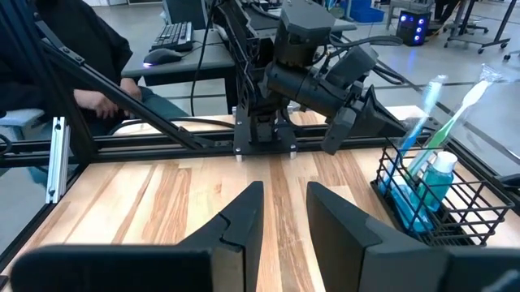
planar TCP move to the blue bottle seen at (x=421, y=225): right: 204 millimeters; down: 166 millimeters
the basket seen at (x=461, y=224) above/below tool axis (wrist cam): down: 138 millimeters
end effector tip to the small blue-green bottle seen at (x=437, y=178) distance: 332 millimeters
the basket seen at (x=461, y=224) lateral offset from the gripper axis: right: 226 millimeters
